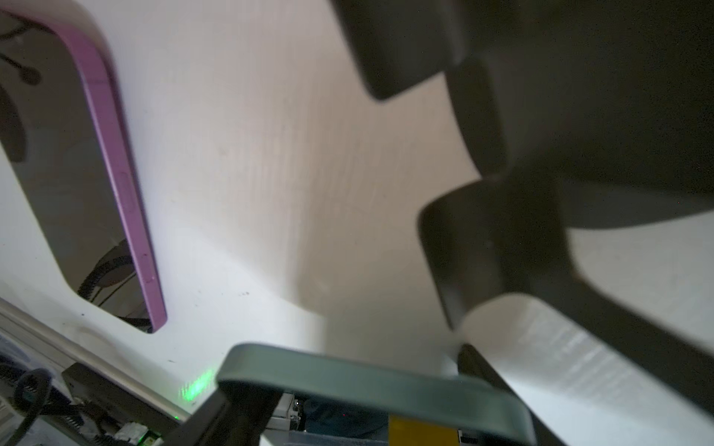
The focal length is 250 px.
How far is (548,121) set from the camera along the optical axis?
0.058m

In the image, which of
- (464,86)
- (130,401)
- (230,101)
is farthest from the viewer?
(130,401)

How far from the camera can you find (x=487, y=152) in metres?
0.065

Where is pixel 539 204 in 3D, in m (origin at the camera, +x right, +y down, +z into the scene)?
(0.050, -0.005, 0.067)

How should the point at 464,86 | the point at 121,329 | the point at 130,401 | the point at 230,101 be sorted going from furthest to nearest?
1. the point at 130,401
2. the point at 121,329
3. the point at 230,101
4. the point at 464,86

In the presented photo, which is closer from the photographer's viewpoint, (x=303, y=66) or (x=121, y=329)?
(x=303, y=66)

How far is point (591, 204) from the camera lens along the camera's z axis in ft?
0.205

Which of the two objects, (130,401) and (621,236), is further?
(130,401)

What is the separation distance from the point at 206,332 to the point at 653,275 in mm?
192

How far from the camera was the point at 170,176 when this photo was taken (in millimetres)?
108

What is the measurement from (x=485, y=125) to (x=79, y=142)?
15.0cm

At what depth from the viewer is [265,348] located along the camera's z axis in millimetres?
60

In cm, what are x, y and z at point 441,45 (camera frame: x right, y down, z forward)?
(2.1, -4.1, 5.9)

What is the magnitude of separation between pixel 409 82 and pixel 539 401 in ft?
0.380

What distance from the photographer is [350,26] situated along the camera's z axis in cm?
6.4

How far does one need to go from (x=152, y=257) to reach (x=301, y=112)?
117 millimetres

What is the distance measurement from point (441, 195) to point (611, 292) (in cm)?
5.5

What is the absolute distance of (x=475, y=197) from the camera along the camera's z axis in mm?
71

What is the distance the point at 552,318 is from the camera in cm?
7.9

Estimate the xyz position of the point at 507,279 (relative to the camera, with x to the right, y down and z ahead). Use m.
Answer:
(0.048, 0.017, 0.078)

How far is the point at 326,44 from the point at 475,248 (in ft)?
0.233

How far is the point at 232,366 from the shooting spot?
0.197 ft

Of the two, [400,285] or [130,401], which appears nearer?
[400,285]
